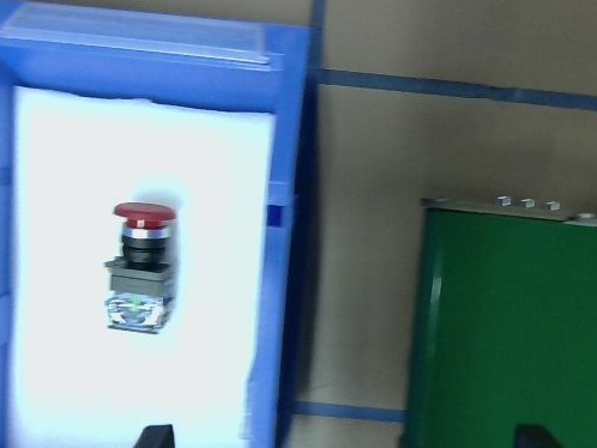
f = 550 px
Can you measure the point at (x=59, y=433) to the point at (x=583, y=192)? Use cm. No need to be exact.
41 cm
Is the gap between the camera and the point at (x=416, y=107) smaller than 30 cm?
no
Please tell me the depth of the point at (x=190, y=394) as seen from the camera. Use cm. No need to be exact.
39 cm
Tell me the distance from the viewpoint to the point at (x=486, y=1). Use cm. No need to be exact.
37 cm
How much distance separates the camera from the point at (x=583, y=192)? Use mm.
384 mm
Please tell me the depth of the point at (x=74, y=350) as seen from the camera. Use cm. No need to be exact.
39 cm
